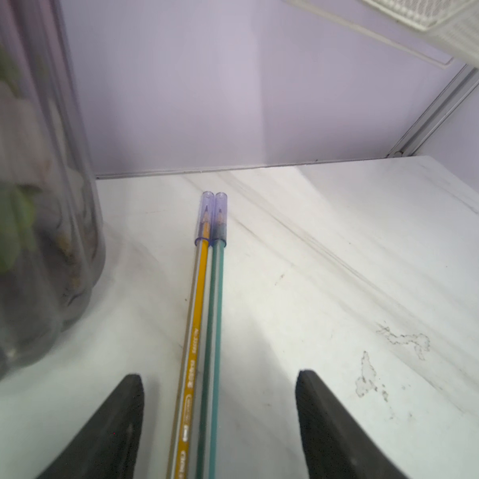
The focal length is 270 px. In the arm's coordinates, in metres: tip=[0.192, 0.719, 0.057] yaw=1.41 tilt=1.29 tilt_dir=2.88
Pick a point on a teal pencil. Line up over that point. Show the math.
Teal pencil: at (207, 428)
Going straight down, the gripper lands at: (195, 413)
Gap right in the picture ≈ 0.006 m
Gap up in the picture ≈ -0.004 m
Picture right, in the arm's axes = (cos(yaw), sin(yaw)) = (cos(1.41), sin(1.41)) = (0.160, 0.987)
Picture up, in the arm's axes = (-sin(yaw), cos(yaw)) = (-0.987, 0.160)
Move = gap right × picture right + gap up × picture up = 0.006 × (0.160, 0.987) + (-0.004) × (-0.987, 0.160) = (0.005, 0.005) m
Goal = tip + move = (0.192, 0.719) + (0.005, 0.005) = (0.197, 0.724) m
Length of the move = √(0.005² + 0.005²) = 0.007 m
Lined up to begin with (within 0.02 m)? 0.007 < 0.02, so yes
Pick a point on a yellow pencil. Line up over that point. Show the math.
Yellow pencil: at (186, 394)
Going straight down, the gripper lands at: (195, 413)
Gap right in the picture ≈ -0.005 m
Gap up in the picture ≈ 0.006 m
Picture right, in the arm's axes = (cos(yaw), sin(yaw)) = (cos(1.41), sin(1.41)) = (0.160, 0.987)
Picture up, in the arm's axes = (-sin(yaw), cos(yaw)) = (-0.987, 0.160)
Move = gap right × picture right + gap up × picture up = -0.005 × (0.160, 0.987) + 0.006 × (-0.987, 0.160) = (-0.007, -0.004) m
Goal = tip + move = (0.192, 0.719) + (-0.007, -0.004) = (0.185, 0.715) m
Length of the move = √((-0.007)² + (-0.004)²) = 0.008 m
Lined up to begin with (within 0.02 m)? 0.008 < 0.02, so yes
